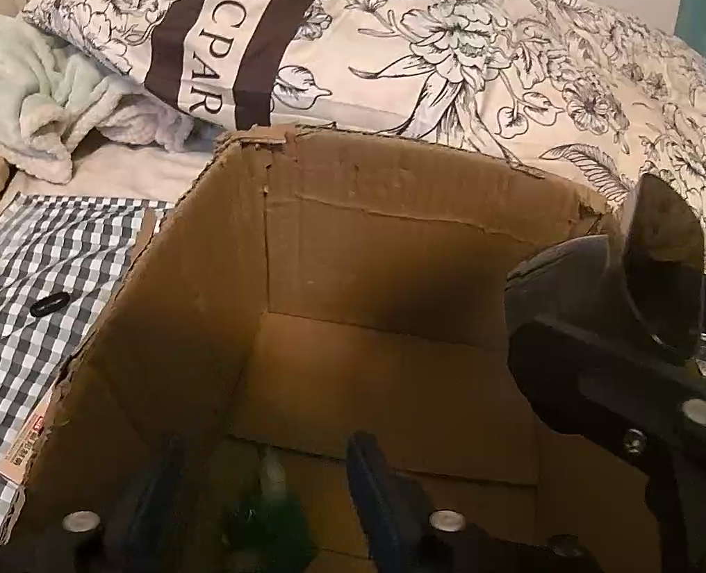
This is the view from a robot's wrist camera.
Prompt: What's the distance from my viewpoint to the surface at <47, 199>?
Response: Depth: 38.1 centimeters.

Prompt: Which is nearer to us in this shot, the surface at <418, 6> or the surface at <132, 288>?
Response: Pretty sure it's the surface at <132, 288>.

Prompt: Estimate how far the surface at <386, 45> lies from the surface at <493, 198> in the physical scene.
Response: They're about 21.4 centimeters apart.

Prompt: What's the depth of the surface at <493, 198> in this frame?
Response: It's 22.4 centimeters away.

